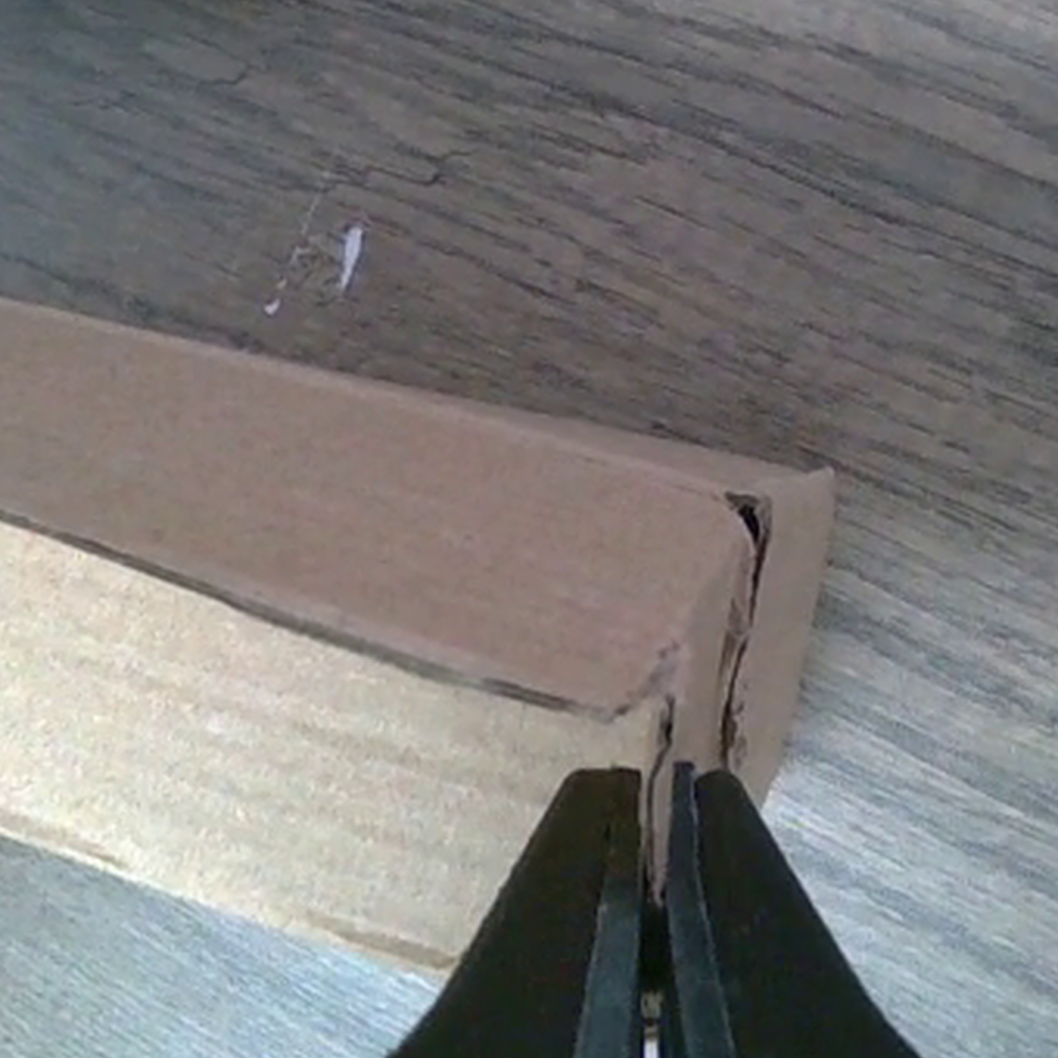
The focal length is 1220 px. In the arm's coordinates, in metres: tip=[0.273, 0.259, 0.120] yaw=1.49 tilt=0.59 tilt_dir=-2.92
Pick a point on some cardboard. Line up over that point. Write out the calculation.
Cardboard: pixel (256, 636)
Where the gripper would land: (648, 842)
Error right in the image ≈ -0.046 m
Error up in the image ≈ 0.014 m
Image right, in the arm's axes = (cos(yaw), sin(yaw)) = (cos(1.49), sin(1.49)) = (0.081, 0.997)
Image up, in the arm's axes = (-sin(yaw), cos(yaw)) = (-0.997, 0.081)
Move = error right × image right + error up × image up = -0.046 × (0.081, 0.997) + 0.014 × (-0.997, 0.081) = (-0.018, -0.045) m
Target = tip + move = (0.273, 0.259) + (-0.018, -0.045) = (0.255, 0.214) m
Distance to move = √((-0.018)² + (-0.045)²) = 0.048 m
Lined up before the move (within 0.02 m)? 0.048 ≥ 0.02, so no
